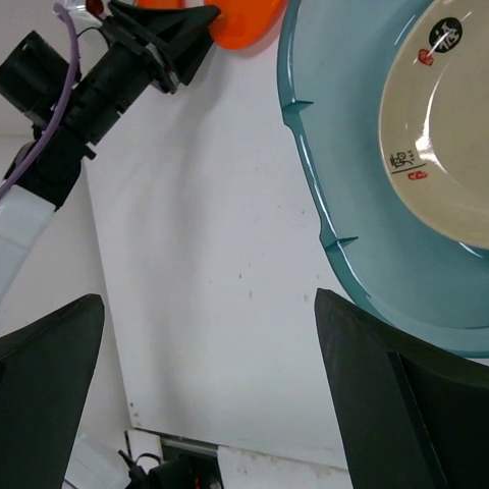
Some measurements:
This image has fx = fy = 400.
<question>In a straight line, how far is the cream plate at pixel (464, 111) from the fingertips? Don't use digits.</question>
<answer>Seven inches</answer>
